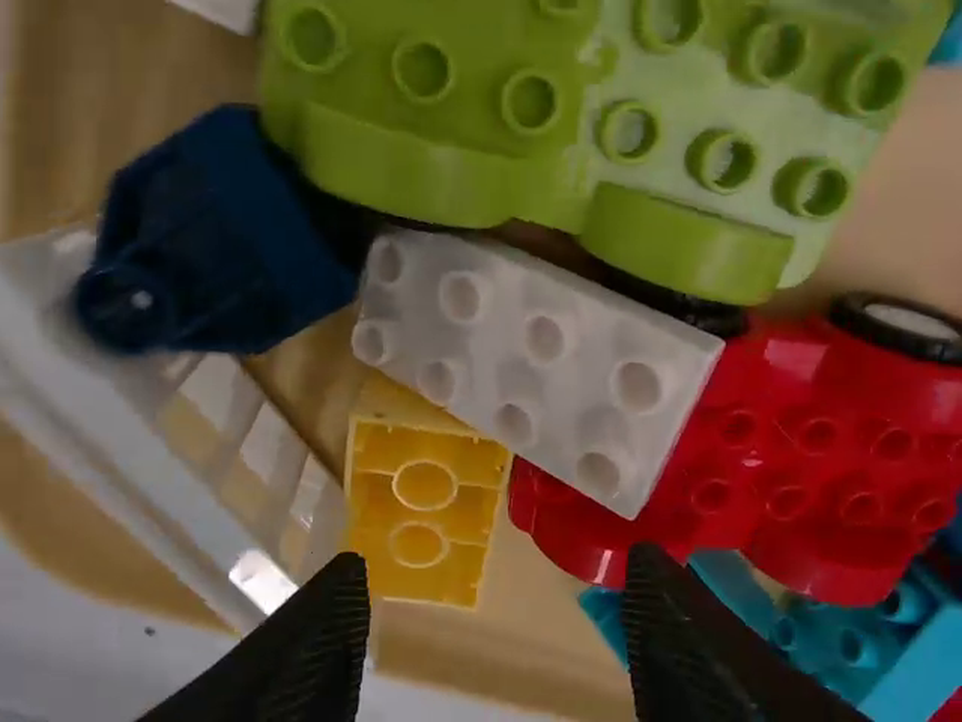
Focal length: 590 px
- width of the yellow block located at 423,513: 1.3 inches.
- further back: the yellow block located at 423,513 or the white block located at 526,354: The yellow block.
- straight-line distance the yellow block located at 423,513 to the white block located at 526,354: 1.8 inches.
